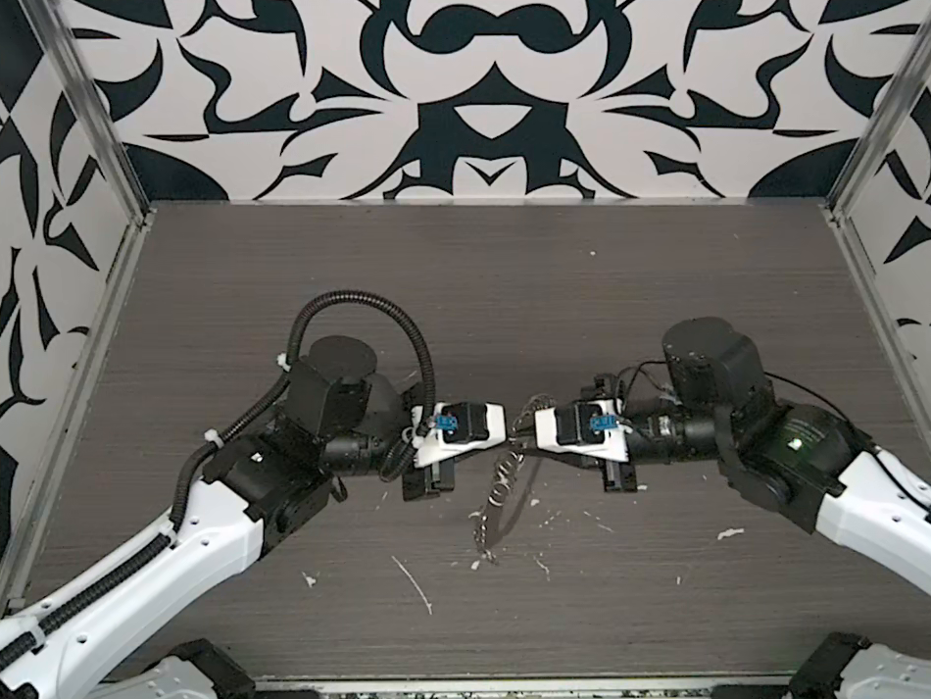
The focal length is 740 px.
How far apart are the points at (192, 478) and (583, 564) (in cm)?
49.7
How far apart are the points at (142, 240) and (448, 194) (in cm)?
51.1
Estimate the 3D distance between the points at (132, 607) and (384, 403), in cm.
22.2
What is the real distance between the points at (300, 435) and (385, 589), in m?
0.340
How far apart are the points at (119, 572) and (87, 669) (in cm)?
5.6
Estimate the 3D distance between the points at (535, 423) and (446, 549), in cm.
35.2
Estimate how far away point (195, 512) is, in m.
0.531
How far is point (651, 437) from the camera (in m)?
0.620
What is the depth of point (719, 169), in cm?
123.7
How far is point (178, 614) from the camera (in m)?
0.514
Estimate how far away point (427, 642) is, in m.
0.816
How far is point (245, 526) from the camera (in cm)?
53.3
